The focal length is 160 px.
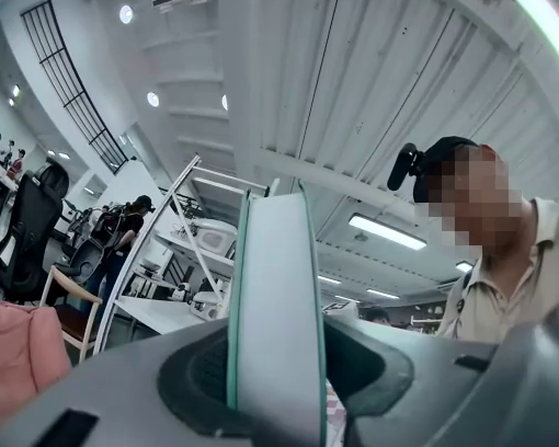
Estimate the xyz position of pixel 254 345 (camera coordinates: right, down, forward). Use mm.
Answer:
(-13, 64, 74)

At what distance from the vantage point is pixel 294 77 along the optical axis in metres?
1.20

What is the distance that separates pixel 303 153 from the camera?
1938 millimetres

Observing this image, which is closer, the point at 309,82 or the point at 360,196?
the point at 309,82

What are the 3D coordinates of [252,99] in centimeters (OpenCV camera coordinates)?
(-25.0, -115.1, 132.2)

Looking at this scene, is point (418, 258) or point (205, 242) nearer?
point (205, 242)

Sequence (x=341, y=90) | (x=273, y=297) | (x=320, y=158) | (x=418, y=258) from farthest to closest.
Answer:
(x=418, y=258)
(x=320, y=158)
(x=341, y=90)
(x=273, y=297)

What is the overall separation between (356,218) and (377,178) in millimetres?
572

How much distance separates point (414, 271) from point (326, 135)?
397.7 cm

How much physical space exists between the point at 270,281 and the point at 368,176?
2179mm

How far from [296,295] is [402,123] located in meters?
1.85

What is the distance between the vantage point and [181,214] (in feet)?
2.99

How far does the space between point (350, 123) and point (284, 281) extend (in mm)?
1797

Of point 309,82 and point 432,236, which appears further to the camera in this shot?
point 432,236

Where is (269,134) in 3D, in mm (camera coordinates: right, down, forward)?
(-126, -1064, 1838)

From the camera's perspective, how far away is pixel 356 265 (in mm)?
3923

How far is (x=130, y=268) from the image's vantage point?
0.73 meters

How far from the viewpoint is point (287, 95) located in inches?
54.20

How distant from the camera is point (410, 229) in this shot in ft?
7.24

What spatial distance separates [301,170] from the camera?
201.2 cm

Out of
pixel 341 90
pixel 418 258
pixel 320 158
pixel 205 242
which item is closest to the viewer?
pixel 205 242

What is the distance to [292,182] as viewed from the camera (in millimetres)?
2413

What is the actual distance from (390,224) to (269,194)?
218.5 cm
